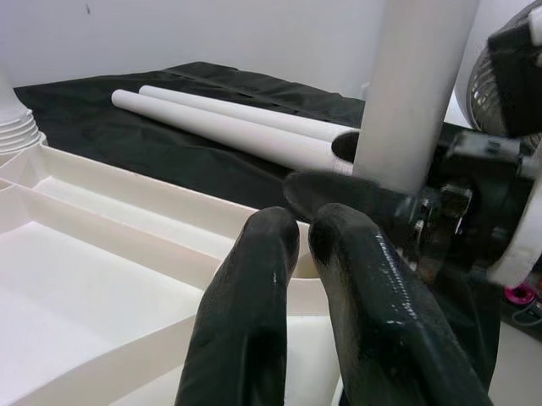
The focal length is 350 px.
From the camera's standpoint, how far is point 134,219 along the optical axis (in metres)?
0.267

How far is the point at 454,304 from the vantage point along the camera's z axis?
0.721 feet

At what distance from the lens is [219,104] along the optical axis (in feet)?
1.395

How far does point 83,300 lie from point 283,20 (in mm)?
781

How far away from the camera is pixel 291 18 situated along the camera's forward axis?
0.807 metres

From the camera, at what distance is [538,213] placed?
0.118 metres

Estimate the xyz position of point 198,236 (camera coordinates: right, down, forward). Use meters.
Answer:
(-0.056, 0.027, 0.253)

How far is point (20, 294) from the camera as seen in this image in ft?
0.680

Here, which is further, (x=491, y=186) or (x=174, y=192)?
(x=174, y=192)

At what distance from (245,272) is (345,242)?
0.91 inches

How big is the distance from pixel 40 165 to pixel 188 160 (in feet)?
0.429

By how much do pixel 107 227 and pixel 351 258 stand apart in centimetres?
21.5

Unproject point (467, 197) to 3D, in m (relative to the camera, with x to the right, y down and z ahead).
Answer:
(0.078, -0.001, 0.135)

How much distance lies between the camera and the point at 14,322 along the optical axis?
19.0cm

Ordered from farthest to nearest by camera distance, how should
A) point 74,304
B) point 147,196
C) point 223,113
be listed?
point 223,113
point 147,196
point 74,304

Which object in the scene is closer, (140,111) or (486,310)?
(486,310)

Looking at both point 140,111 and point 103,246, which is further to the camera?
point 140,111

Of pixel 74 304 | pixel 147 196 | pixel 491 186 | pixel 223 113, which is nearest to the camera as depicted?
pixel 491 186

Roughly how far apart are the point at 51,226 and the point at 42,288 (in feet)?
0.216

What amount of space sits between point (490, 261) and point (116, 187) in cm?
26.9

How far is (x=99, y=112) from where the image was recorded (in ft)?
1.405

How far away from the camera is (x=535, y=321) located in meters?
0.902

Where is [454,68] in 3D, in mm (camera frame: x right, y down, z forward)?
(79, -57, 145)
